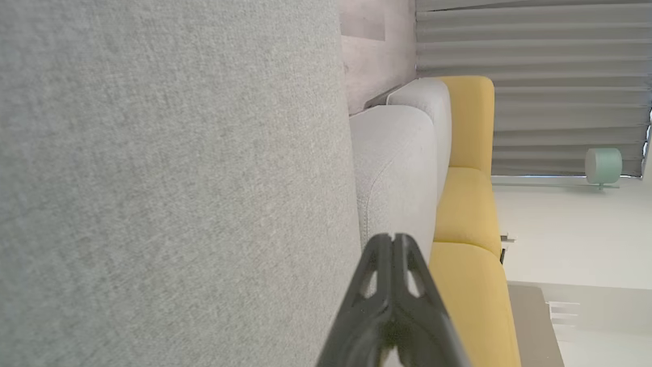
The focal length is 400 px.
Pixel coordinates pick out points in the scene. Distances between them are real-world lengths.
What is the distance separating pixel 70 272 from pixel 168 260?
0.04 metres

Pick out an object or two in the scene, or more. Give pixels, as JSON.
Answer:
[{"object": "pale cushion", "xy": [397, 165]}]

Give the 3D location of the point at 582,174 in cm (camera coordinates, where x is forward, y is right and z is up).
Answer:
(332.1, 234.0, 10.0)

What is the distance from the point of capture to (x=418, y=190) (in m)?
0.95

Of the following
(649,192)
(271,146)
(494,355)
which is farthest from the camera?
(649,192)

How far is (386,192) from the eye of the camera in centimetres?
69.5

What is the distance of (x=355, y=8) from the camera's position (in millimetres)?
1681

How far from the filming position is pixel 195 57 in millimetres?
165

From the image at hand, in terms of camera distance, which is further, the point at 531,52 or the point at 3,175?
the point at 531,52

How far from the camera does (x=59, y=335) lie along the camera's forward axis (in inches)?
4.46

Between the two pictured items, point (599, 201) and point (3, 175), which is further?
point (599, 201)

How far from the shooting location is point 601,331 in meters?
1.78

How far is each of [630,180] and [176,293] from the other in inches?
159.96

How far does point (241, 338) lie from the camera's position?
18.7cm

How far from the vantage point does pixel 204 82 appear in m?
0.17

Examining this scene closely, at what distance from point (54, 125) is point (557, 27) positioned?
374.6 cm

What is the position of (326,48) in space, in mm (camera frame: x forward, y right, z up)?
(314, 1, 103)

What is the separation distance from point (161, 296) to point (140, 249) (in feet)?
0.06
